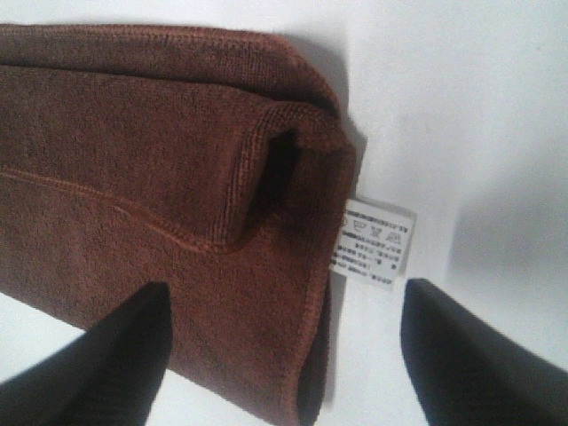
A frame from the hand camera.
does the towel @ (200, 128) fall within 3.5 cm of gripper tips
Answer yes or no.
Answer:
No
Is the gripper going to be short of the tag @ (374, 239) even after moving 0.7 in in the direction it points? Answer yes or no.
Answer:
Yes
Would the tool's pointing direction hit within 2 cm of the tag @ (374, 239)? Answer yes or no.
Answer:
No
